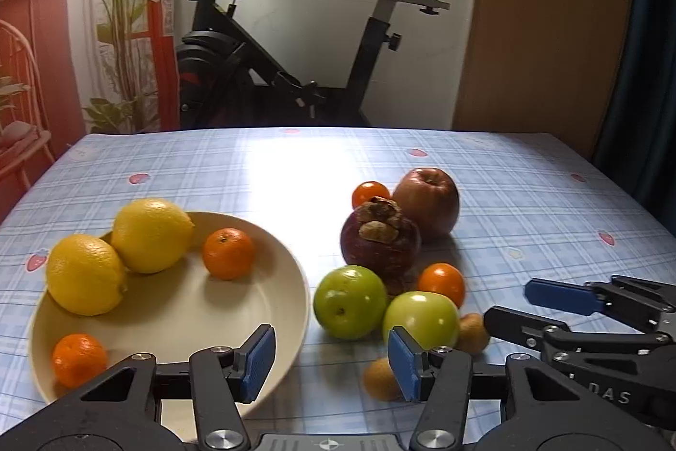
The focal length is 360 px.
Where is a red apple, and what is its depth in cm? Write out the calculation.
Pixel: (427, 201)
Endpoints: (408, 171), (452, 230)
Apparent size = √((452 − 408)² + (230 − 171)²) = 74 px
True size ≈ 6.2 cm
Depth = focal length × true size ÷ apparent size = 360 × 6.2 ÷ 74 = 30.2 cm
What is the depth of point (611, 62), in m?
0.468
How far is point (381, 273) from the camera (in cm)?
24.5
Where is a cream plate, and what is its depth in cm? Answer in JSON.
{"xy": [284, 302], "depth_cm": 23.1}
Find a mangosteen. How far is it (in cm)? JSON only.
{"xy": [381, 242], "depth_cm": 23.7}
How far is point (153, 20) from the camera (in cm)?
81.0
